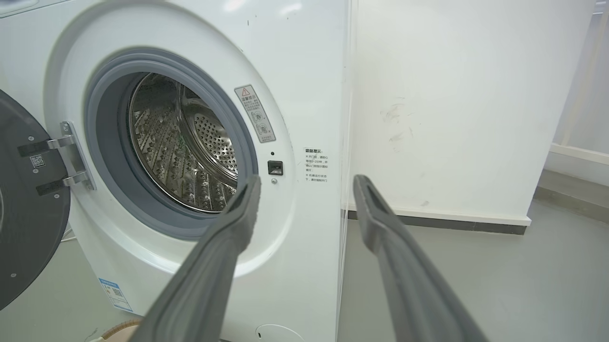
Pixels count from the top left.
Tell me how far it is between the spot at pixel (251, 107) and the spot at pixel (389, 219). [cm] No need to be exact. 28
is the spot at pixel (241, 124) closer than 49 centimetres to the camera Yes.
From the camera's point of view, is the spot at pixel (487, 156) more than 200 centimetres away? No.
Checking: how far is the spot at pixel (159, 259) from my camera right now (cm)? No need to be exact. 50
Which of the spot at pixel (396, 277) or the spot at pixel (251, 107) is the shorter distance from the camera? spot at pixel (396, 277)
Please determine how far apart the spot at pixel (159, 259) and the spot at pixel (487, 156) are. [cm] No need to be exact. 103
Which one's nearer, the spot at pixel (389, 219) or the spot at pixel (293, 241)? spot at pixel (389, 219)
Estimate the distance that separates the spot at pixel (293, 241) and the spot at pixel (396, 277). [cm] No need to be exact. 32
